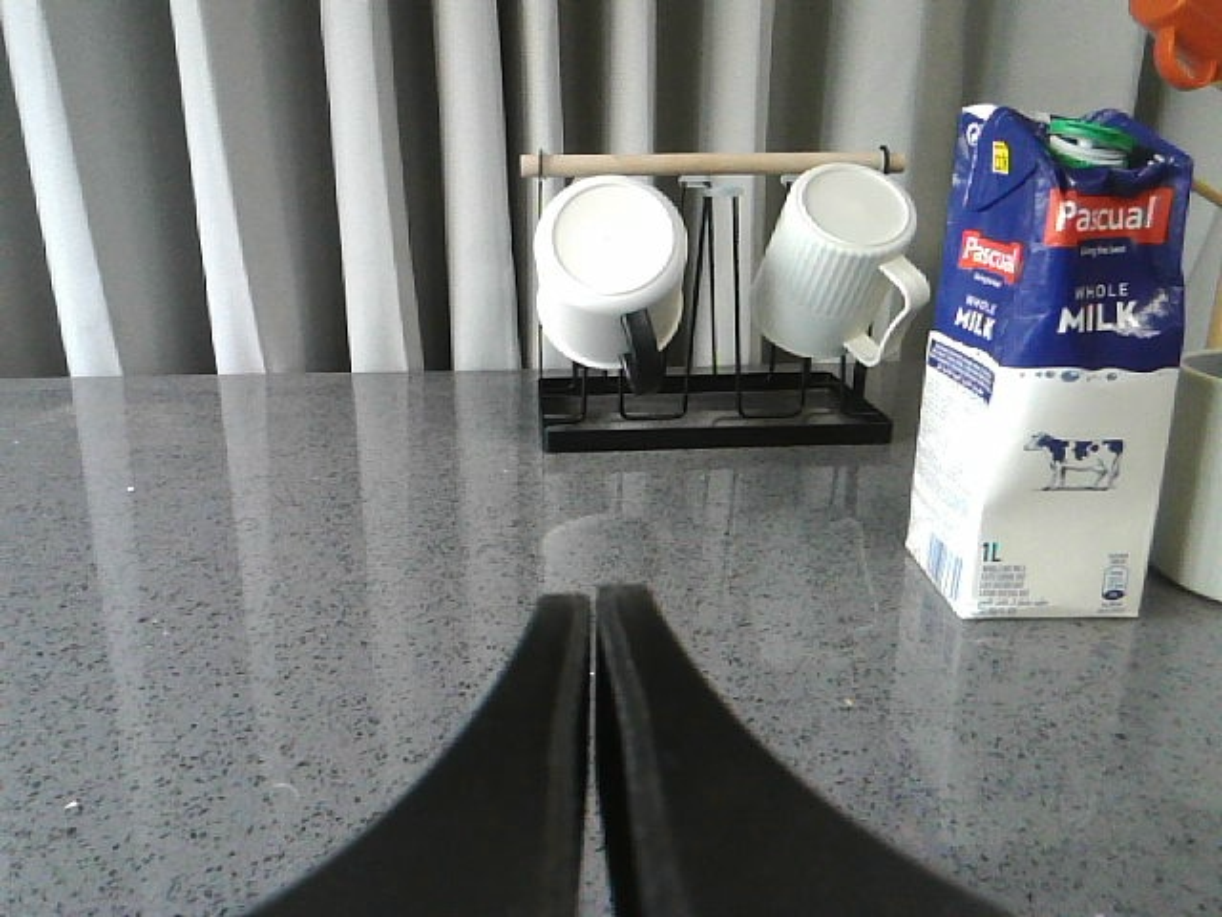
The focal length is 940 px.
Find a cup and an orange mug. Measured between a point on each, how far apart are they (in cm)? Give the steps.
Cup: at (833, 262), depth ≈ 53.3 cm
Orange mug: at (1194, 42), depth ≈ 57.6 cm
Difference across the image ≈ 26.8 cm
Depth difference = 57.6 − 53.3 = 4.3 cm
Total distance = √(difference across the image² + depth difference²) = √(26.8² + 4.3²) = 27.1 cm
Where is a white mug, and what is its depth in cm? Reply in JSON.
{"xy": [1190, 507], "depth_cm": 39.4}
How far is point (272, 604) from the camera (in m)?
0.404
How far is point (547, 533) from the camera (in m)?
0.470
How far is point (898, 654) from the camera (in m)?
0.365
